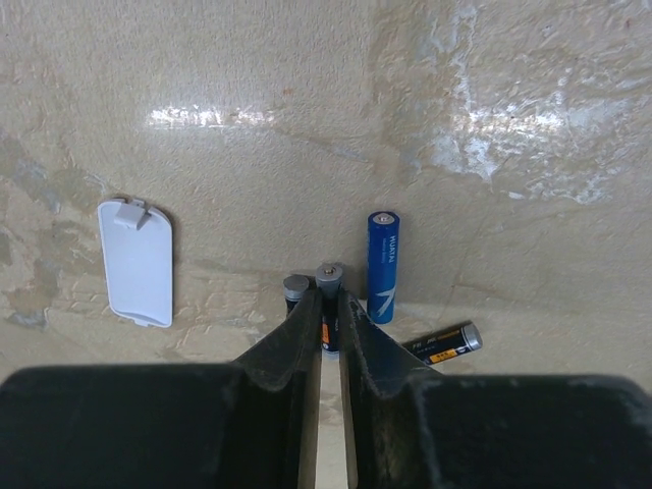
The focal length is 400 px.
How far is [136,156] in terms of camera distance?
13.2 cm

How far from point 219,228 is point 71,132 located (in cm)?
5.6

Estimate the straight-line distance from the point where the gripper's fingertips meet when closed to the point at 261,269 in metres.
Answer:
0.029

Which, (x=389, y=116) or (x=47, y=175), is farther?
(x=47, y=175)

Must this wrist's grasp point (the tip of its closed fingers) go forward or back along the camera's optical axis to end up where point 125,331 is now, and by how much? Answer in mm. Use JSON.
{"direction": "forward", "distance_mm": 37}

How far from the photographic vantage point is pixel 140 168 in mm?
135

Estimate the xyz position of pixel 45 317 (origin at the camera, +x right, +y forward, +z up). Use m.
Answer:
(-0.137, 0.188, -0.032)

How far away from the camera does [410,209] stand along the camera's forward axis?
5.14 inches

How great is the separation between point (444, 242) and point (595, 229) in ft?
0.154

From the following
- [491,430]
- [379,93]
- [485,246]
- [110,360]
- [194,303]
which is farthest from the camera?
[110,360]

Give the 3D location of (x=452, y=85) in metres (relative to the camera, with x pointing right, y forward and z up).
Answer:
(0.032, 0.107, 0.045)

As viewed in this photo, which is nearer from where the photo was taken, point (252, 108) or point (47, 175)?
point (252, 108)

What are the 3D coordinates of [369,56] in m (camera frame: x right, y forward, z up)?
(0.009, 0.106, 0.052)

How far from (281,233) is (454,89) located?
0.073m

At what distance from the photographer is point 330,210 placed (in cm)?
13.5

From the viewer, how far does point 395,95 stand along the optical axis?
111 millimetres

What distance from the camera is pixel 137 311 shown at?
0.174 metres

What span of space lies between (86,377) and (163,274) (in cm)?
13.3

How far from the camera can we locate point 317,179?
0.423 ft

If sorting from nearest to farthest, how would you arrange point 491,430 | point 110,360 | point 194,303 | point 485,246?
point 491,430 → point 485,246 → point 194,303 → point 110,360

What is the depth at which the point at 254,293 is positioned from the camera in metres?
0.161

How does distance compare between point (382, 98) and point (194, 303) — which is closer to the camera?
point (382, 98)

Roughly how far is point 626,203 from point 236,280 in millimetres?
135

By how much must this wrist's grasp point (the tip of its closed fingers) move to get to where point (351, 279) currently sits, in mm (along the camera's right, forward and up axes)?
(8, 1, 7)

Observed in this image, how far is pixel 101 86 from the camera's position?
0.120 metres

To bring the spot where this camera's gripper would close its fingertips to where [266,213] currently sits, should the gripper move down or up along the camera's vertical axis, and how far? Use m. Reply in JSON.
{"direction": "up", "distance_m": 0.031}

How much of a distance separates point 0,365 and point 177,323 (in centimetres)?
12.3
